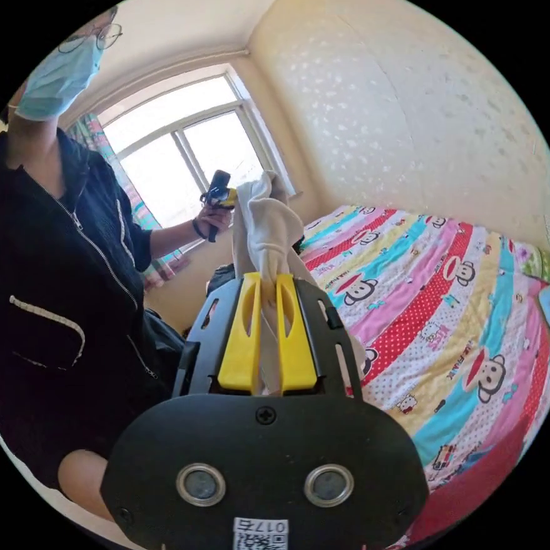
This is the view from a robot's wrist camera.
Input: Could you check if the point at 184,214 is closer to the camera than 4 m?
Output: yes
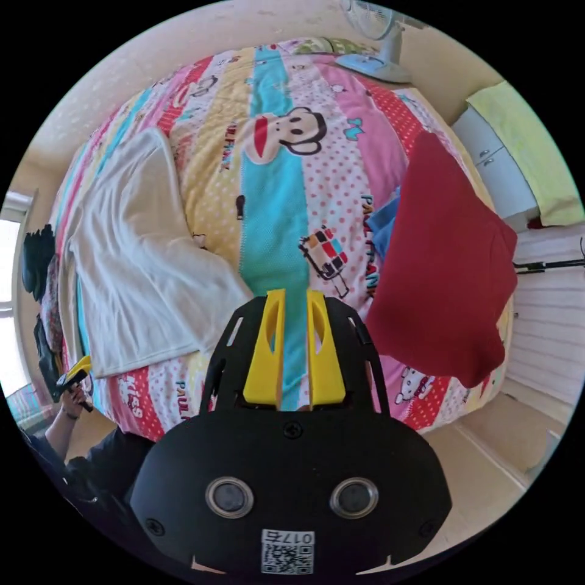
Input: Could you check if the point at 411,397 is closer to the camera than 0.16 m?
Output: no
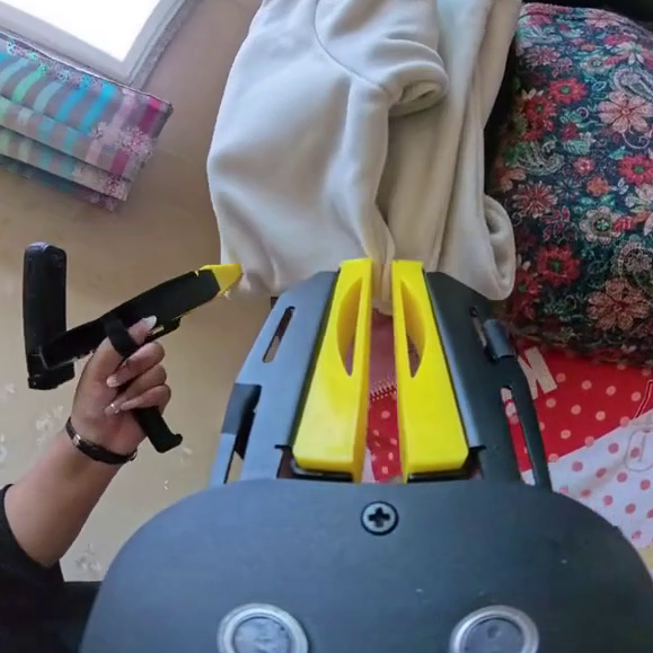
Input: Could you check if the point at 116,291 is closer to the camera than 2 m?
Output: yes
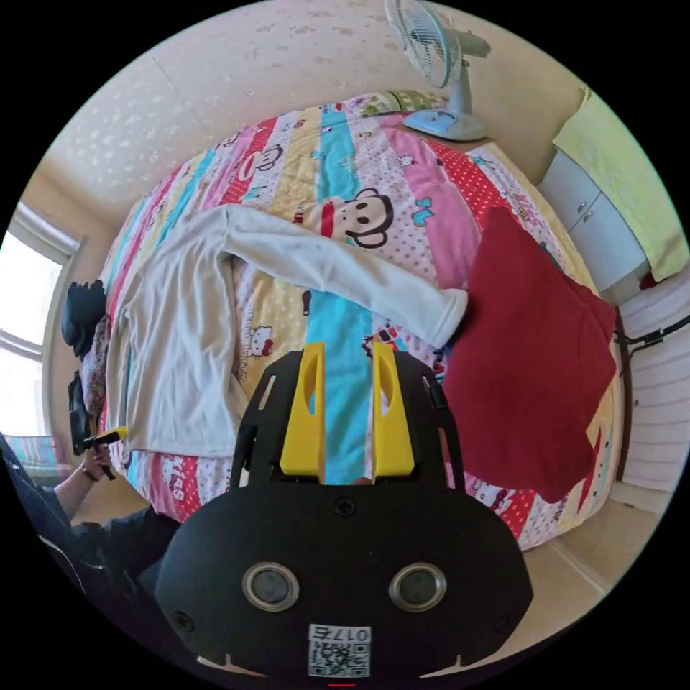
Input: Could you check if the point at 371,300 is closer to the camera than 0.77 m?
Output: yes
